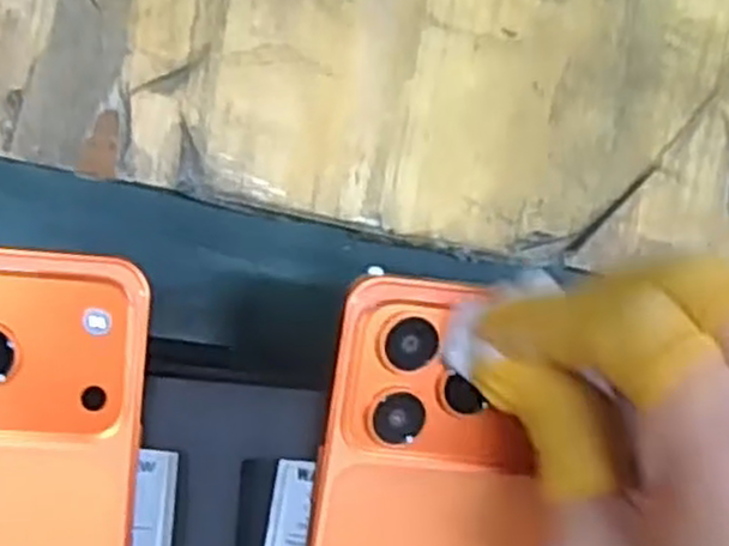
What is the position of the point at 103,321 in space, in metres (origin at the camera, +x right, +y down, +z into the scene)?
(-0.066, 0.012, 0.215)

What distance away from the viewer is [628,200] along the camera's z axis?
1.409 feet

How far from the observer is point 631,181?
0.43 metres

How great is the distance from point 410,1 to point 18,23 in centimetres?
16.7

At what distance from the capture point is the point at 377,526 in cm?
24.6

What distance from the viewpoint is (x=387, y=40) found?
400mm

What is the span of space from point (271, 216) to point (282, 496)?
147 mm

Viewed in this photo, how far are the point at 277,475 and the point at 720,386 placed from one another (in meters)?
0.12

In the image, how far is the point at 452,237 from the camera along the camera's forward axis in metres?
0.40

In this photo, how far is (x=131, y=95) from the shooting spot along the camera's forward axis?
0.36 meters

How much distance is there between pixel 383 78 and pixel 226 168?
0.08m

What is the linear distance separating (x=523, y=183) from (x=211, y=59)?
0.483 feet

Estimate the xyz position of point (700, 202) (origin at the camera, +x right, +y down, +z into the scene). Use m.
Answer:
(0.147, -0.029, 0.445)

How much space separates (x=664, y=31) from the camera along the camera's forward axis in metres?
0.44

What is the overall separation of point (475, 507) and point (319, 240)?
16.2cm

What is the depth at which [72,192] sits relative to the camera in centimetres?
35.1

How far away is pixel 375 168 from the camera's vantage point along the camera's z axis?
0.39 metres

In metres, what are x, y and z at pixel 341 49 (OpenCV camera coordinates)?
(-0.013, -0.094, 0.393)
